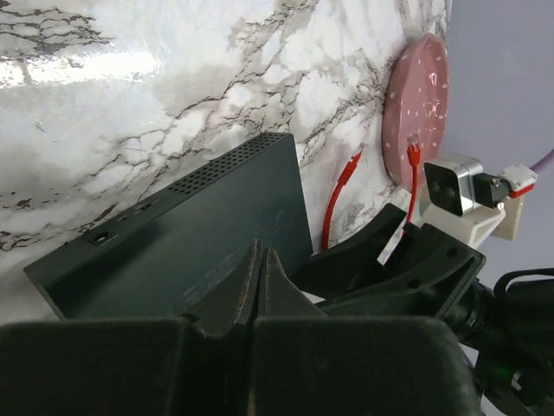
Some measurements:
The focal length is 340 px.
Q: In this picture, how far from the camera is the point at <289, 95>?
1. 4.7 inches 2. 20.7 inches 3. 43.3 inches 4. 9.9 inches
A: 4. 9.9 inches
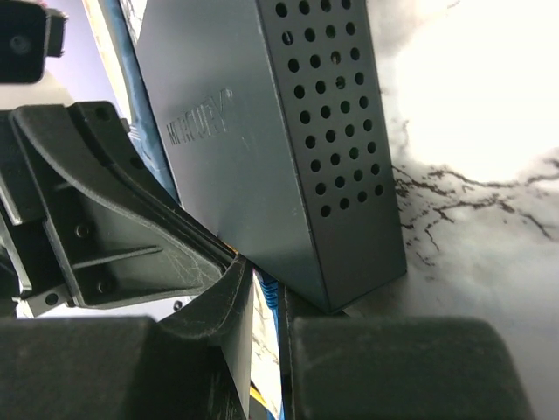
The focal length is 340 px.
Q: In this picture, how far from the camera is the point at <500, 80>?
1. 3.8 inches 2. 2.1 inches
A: 2. 2.1 inches
